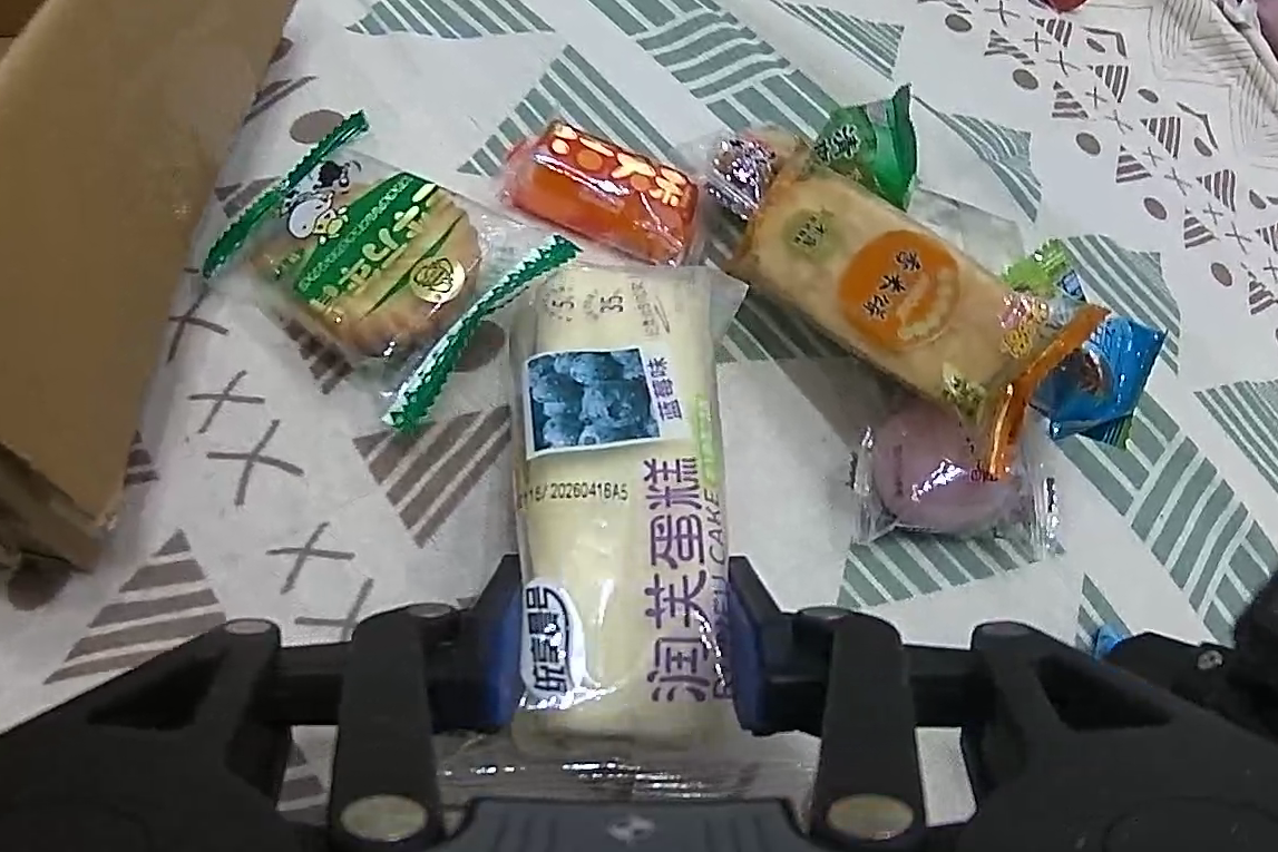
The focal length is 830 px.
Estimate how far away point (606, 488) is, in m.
0.145
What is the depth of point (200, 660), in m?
0.083
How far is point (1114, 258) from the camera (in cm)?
29.1
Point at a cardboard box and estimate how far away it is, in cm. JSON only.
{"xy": [13, 170], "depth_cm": 10.2}
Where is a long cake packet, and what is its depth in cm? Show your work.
Position in the image: (617, 482)
Opposite edges: (515, 512), (726, 506)
Apparent span = √((726 − 515)² + (512 − 506)²) = 211 px
Physical span ≈ 3.7 cm
Depth = focal length × physical span / apparent span = 830 × 3.7 / 211 = 14.6 cm
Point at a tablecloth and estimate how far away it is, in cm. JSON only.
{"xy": [749, 3], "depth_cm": 33.0}
